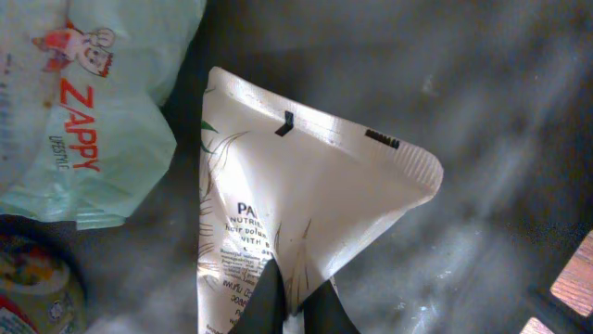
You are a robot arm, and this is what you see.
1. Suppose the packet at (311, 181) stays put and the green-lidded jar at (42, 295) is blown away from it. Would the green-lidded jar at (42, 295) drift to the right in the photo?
No.
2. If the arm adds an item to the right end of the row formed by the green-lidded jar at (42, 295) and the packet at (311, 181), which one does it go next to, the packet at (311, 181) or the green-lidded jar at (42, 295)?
The packet.
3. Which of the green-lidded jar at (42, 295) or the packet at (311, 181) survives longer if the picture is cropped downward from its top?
The green-lidded jar.
